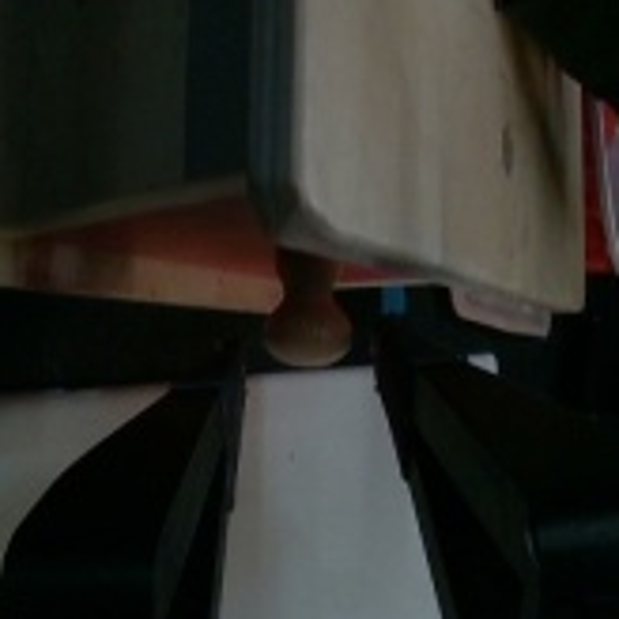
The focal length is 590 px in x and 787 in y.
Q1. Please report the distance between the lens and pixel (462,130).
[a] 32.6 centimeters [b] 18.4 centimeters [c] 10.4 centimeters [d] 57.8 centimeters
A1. c

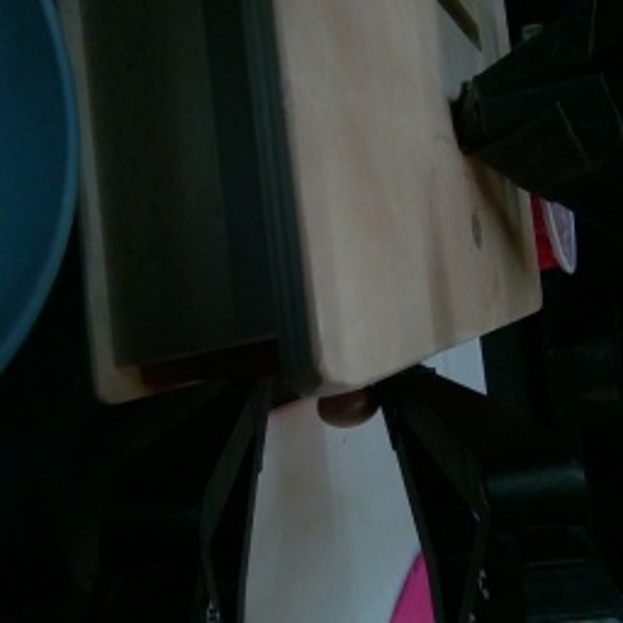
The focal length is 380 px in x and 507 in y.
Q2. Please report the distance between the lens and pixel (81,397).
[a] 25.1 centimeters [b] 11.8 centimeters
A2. b

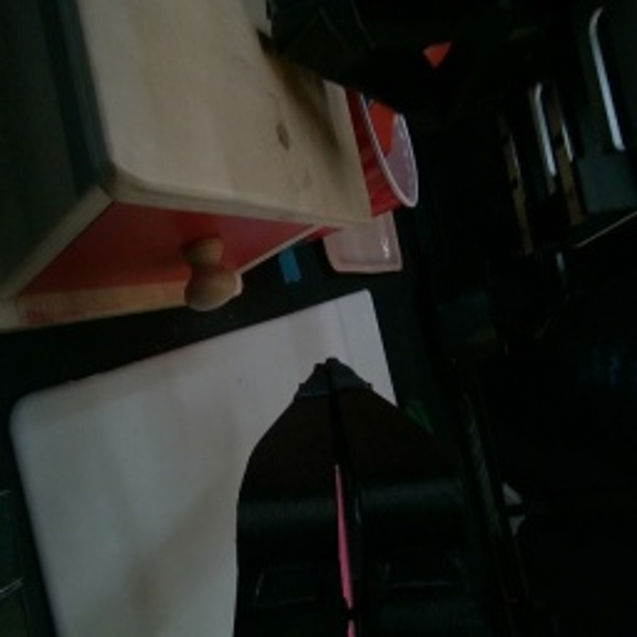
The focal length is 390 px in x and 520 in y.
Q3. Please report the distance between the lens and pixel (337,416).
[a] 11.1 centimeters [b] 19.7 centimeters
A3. a

